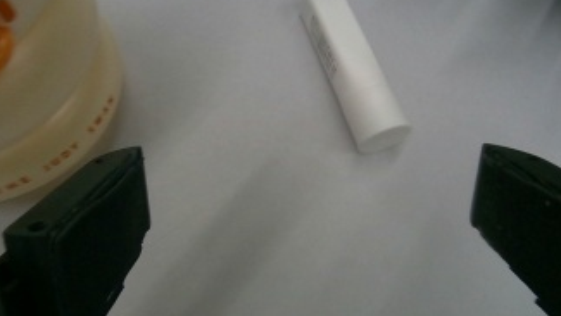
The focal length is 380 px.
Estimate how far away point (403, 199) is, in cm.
16.7
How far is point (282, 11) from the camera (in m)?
0.21
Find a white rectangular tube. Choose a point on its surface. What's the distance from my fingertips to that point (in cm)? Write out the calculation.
Where the fingertips would meet: pixel (303, 164), depth ≈ 11.4 cm
White rectangular tube: pixel (377, 120), depth ≈ 15.8 cm
Ahead = object depth − fingertip depth = 15.8 − 11.4 = 4.4 cm
Right of the fingertips ≈ 3.5 cm
Down from the fingertips ≈ -1.6 cm
Straight-line distance = √(ahead² + right² + down²) = √(4.4² + 3.5² + (-1.6)²) = 5.8 cm
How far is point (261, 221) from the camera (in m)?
0.16
